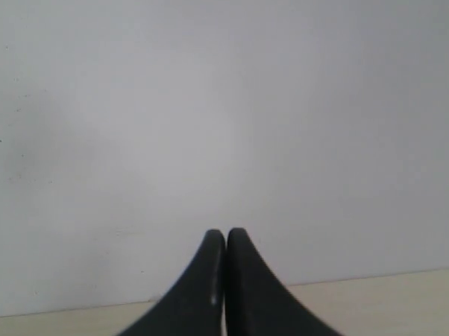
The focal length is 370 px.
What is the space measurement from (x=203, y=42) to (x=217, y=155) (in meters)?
0.177

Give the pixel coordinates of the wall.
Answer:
[230, 105]

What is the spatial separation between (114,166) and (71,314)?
12.94 inches

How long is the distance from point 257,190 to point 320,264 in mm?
196

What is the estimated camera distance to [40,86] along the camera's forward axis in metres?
0.555

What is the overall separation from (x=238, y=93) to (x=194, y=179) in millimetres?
163

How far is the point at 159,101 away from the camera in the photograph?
21.93 inches

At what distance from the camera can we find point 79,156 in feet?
1.973

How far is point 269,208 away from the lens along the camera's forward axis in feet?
2.099

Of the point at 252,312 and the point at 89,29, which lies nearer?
the point at 252,312

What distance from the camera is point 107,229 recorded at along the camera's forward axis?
658 millimetres

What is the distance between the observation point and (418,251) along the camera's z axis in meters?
0.673

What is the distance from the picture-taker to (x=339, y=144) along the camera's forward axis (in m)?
0.586

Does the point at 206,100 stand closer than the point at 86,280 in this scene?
Yes

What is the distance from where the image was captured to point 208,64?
0.529 m

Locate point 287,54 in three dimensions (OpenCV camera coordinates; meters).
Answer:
(0.092, -0.163, 0.524)

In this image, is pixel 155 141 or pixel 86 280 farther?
pixel 86 280

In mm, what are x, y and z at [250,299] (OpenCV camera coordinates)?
(5, 28, 78)

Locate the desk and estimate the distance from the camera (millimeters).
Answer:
[386,299], 654 millimeters
